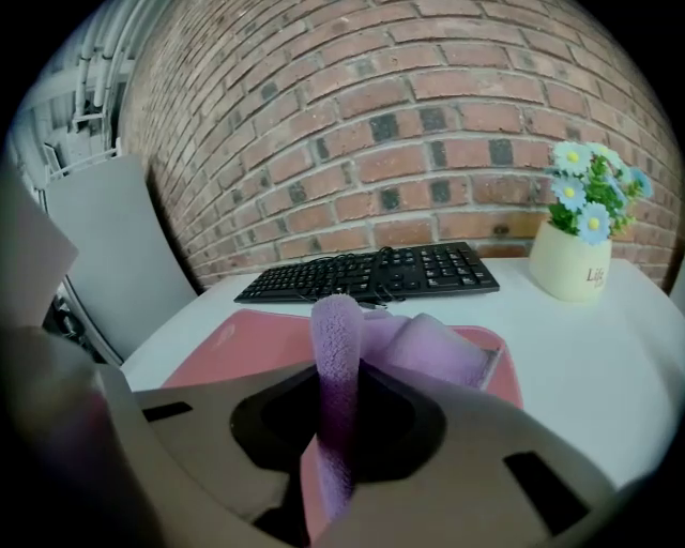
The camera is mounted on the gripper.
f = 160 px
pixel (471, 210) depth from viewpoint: 0.21 metres
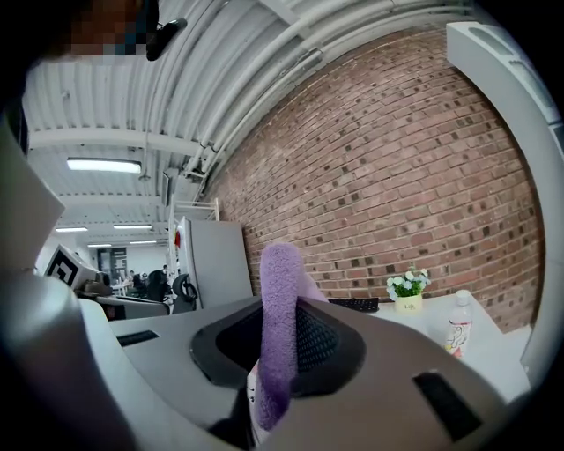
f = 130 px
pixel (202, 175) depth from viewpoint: 1.81 metres
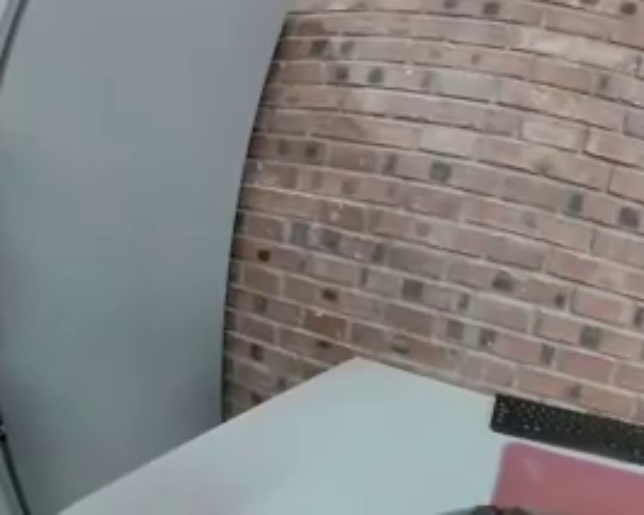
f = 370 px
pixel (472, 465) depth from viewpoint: 0.39 metres
